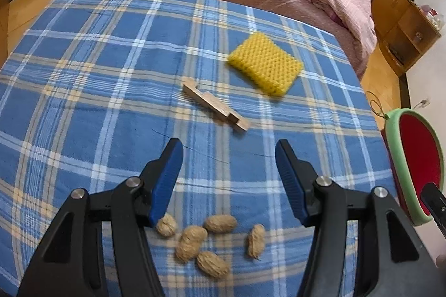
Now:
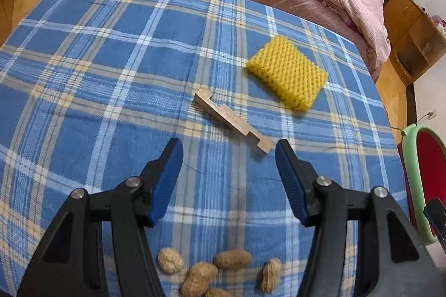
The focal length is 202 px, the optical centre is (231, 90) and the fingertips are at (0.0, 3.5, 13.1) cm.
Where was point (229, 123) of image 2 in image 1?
[213, 107]
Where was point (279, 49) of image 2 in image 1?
[256, 44]
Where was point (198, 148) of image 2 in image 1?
[187, 128]
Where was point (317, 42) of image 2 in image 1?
[296, 36]
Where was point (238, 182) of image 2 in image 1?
[222, 156]
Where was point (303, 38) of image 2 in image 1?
[282, 34]
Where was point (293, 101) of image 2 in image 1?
[270, 88]
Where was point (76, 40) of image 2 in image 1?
[79, 46]
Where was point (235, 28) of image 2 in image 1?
[218, 28]
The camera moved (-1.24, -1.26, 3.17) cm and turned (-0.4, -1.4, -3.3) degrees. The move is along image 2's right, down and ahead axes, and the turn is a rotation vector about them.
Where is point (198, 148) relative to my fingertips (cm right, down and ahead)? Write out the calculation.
In image 1: (187, 128)
Lens distortion: small
Corrected for the turn = (187, 128) rotated by (0.4, 1.4, 3.3) degrees = (190, 124)
Shift in y = 124 - 148 = -24 px
Pixels from centre = 124 - 90 = 34 px
Depth = (focal length * move down - pixels from centre * move ahead) / shift = (202 * (-1.26) - 34 * 3.17) / (-24) = (-254.52 - 107.78) / (-24) = -362.3 / (-24) = 15.1 cm
Right of the camera = (x - centre x) * depth / focal length = (198 - 231) * 15.1 / 202 = -2.5 cm
Down from the camera = (y - centre y) * depth / focal length = (148 - 90) * 15.1 / 202 = 4.3 cm
From the fingertips = (right, down, depth) - fingertips = (-2.5, 4.3, 15.1) - (0.0, 3.5, 13.1) = (-2.5, 0.8, 2.0) cm
Would the fingertips close on that exact spot? no
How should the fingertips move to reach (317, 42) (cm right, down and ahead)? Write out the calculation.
In image 1: (296, 36)
Lens distortion: too large to triangulate
Depth ~ 29.0 cm
Right of the camera ~ 13.5 cm
Down from the camera ~ -7.5 cm
From the fingertips = (right, down, depth) - fingertips = (13.5, -7.5, 29.0) - (0.0, 3.5, 13.1) = (13.5, -11.0, 15.9) cm
Would the fingertips close on that exact spot? no
